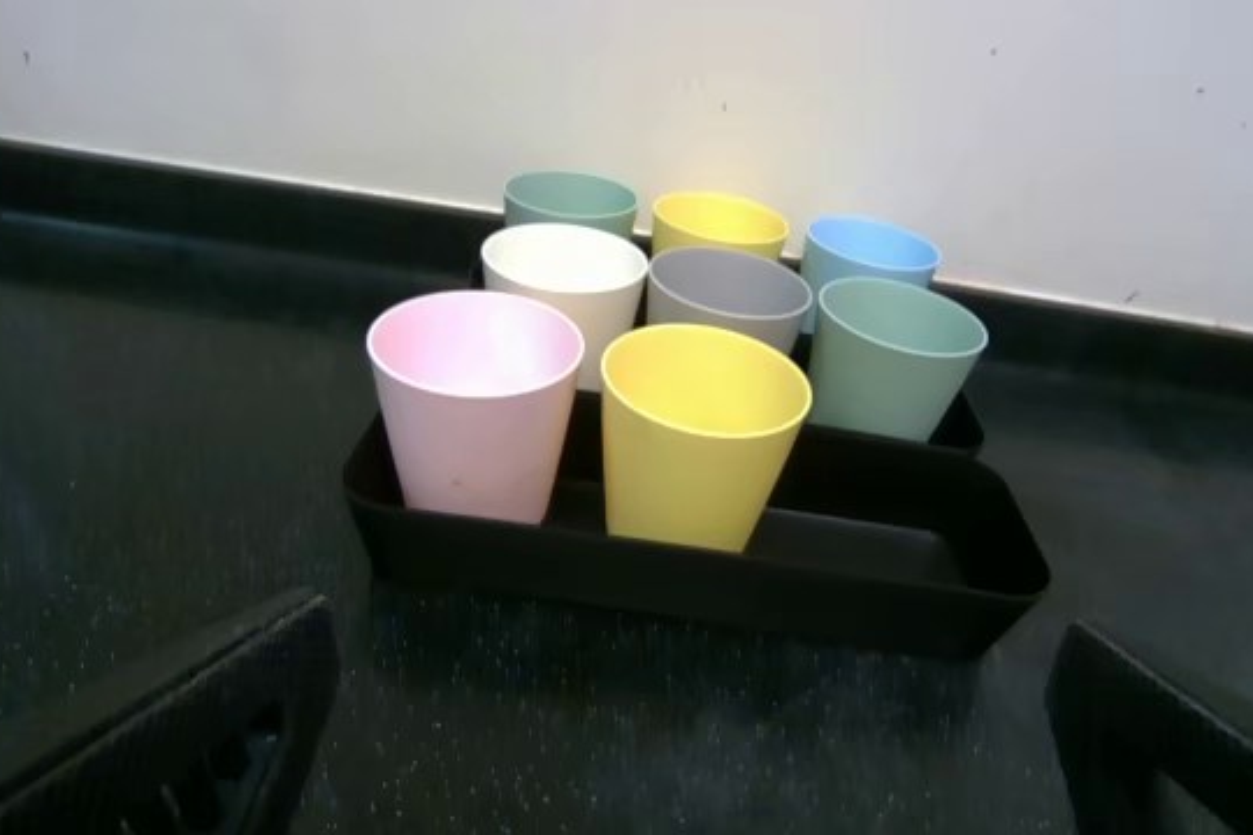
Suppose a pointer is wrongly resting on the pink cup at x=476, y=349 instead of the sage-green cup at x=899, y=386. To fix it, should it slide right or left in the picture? right
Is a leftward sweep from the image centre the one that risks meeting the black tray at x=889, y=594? no
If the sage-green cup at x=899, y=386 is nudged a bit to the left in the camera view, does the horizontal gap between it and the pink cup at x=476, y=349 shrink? yes
